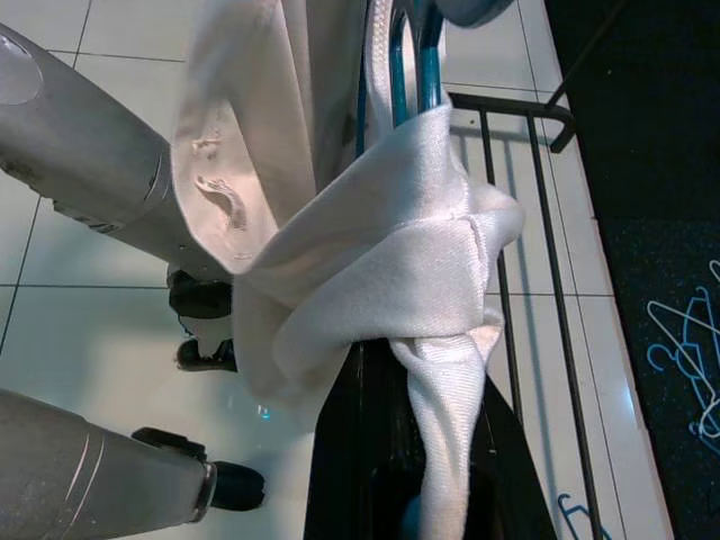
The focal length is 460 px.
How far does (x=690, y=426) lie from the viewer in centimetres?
88.5

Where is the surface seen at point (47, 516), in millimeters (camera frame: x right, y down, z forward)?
(-199, 160, 289)

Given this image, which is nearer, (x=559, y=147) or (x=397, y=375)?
(x=397, y=375)

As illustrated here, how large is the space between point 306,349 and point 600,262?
1.05 m

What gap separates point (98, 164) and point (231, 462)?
0.65m

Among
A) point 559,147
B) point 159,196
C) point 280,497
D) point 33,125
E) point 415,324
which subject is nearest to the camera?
point 415,324

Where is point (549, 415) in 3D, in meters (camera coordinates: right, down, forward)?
(0.370, 0.290, 0.880)

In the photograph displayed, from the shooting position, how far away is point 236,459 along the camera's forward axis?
0.81 metres

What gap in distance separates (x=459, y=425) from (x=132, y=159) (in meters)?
0.33

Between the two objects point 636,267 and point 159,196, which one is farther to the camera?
point 636,267

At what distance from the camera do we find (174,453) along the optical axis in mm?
447

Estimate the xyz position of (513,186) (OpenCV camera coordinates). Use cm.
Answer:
(35.3, -18.4, 103.8)

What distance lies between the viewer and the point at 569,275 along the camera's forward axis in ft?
3.22

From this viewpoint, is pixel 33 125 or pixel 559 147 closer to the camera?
pixel 33 125

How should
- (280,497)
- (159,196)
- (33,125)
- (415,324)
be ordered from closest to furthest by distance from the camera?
(415,324) < (33,125) < (159,196) < (280,497)

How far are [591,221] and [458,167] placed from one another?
108.2 centimetres

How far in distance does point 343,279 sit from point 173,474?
0.43 metres

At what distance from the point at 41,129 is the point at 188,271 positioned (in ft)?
0.73

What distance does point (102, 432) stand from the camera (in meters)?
0.34

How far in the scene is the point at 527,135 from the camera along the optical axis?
3.585 ft

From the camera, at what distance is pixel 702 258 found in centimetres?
101.3

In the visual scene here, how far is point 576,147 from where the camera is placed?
3.600 feet

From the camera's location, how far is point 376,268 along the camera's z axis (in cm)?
7.9
